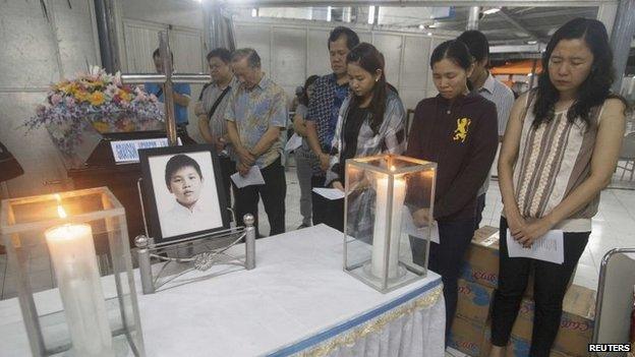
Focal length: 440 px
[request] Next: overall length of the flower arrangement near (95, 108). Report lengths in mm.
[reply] ~704 mm
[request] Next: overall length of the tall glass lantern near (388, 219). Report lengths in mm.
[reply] ~433 mm
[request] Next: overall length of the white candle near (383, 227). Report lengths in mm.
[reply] ~301 mm
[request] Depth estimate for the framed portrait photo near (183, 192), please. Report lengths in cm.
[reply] ~136 cm
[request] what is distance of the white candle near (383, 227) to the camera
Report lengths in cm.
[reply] ~134 cm
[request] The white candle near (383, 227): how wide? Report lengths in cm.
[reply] ~8 cm
